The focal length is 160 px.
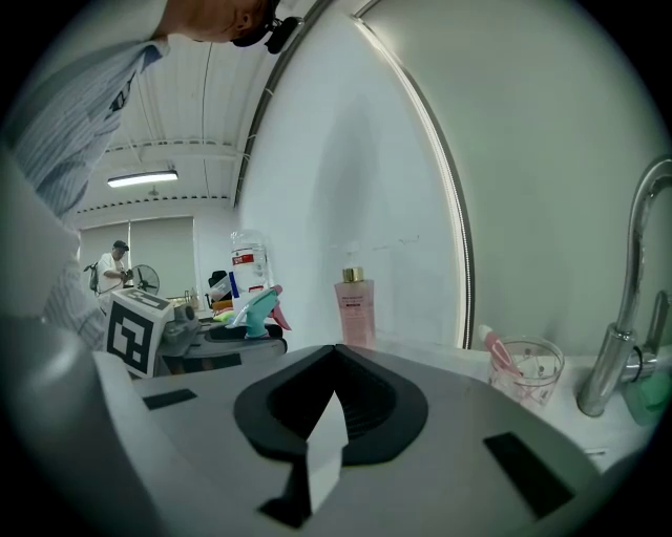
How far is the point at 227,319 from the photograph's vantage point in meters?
1.63

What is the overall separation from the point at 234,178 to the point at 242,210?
59.5 centimetres

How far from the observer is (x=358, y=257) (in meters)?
0.40

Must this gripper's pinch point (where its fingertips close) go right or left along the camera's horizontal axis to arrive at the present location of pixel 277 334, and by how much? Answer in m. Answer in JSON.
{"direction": "left", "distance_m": 0.072}

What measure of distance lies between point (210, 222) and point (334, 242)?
13.506 ft

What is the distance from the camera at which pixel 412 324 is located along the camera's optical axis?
0.29 metres

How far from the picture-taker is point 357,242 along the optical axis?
1.306 feet

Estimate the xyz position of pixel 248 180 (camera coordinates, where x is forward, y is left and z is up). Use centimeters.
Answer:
(192.5, 124.8, 121.9)

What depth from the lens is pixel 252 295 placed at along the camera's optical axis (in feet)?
3.31

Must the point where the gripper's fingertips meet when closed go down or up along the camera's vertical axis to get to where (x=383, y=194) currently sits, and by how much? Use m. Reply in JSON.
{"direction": "up", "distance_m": 0.209}

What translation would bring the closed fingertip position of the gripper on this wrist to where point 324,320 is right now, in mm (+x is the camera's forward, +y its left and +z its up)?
(460, 35, -146)

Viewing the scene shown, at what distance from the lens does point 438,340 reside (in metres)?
0.25

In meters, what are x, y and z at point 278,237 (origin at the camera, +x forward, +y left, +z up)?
(0.892, 0.337, 0.170)

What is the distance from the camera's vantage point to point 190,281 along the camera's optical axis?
111.51 inches

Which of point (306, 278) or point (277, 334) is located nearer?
point (277, 334)

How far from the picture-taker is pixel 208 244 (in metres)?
3.10

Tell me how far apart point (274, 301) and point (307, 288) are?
1.502 feet

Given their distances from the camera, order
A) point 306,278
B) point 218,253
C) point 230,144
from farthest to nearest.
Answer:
point 218,253 → point 230,144 → point 306,278

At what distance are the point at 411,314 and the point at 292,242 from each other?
0.60 m

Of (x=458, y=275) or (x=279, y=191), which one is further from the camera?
(x=279, y=191)

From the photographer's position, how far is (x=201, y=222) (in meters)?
3.02

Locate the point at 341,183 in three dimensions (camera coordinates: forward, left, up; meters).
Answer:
(0.421, -0.016, 0.238)

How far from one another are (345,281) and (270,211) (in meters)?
0.96

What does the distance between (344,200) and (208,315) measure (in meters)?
4.08

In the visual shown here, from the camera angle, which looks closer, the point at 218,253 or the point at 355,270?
the point at 355,270

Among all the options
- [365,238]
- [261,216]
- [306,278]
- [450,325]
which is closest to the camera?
[450,325]

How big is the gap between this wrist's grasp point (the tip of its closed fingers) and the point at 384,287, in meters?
0.26
